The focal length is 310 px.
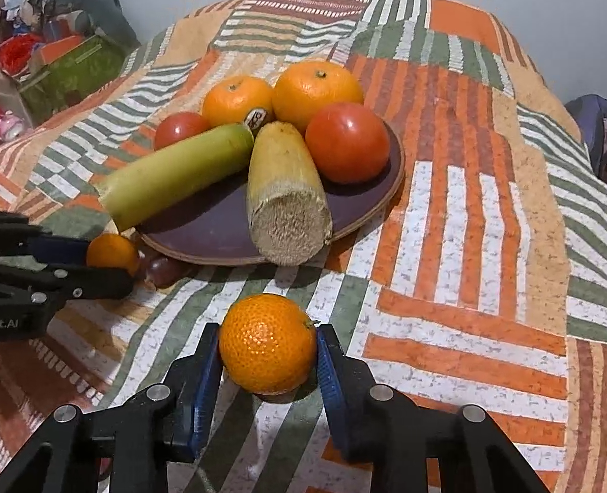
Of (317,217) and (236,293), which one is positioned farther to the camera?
(236,293)

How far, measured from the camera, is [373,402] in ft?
0.24

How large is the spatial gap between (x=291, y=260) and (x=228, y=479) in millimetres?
96

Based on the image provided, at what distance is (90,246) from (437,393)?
0.650 feet

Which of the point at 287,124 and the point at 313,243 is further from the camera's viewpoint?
the point at 287,124

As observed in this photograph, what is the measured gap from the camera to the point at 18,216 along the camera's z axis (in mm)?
139

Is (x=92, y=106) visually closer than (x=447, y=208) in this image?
No

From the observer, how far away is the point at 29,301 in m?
0.09

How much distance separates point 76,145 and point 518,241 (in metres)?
0.44

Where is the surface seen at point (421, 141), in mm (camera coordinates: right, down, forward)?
(89, -78, 214)

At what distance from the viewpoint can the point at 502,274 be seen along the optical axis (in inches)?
5.70

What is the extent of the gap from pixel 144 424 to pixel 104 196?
0.425 ft

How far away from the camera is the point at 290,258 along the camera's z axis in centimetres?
13.4

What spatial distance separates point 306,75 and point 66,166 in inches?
11.28

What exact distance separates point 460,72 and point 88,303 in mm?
406

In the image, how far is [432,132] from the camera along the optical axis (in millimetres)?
219

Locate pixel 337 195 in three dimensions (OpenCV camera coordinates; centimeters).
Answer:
(2.0, -3.0, 18.3)

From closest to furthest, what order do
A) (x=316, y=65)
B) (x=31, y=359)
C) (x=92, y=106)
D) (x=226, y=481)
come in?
(x=226, y=481) < (x=31, y=359) < (x=316, y=65) < (x=92, y=106)

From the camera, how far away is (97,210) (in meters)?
0.21

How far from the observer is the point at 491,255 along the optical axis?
5.97 inches

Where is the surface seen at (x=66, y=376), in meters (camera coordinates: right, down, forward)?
(-0.125, 0.070, 0.122)

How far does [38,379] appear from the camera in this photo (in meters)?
0.12

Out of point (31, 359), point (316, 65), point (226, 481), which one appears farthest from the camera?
point (316, 65)
